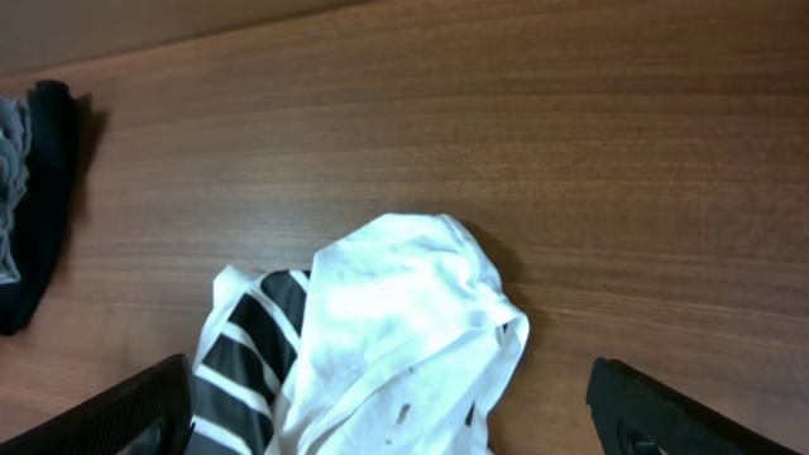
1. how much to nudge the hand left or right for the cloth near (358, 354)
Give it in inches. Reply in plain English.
The side offset from the fingertips to the cloth near (358, 354) works out to 1.0in to the left.
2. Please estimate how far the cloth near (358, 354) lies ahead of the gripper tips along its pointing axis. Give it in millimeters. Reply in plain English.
The along-axis distance from the fingertips to the cloth near (358, 354) works out to 112mm.
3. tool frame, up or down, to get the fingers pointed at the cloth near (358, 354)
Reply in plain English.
In the gripper's own frame, pointing straight at the cloth near (358, 354) requires the gripper to move down.
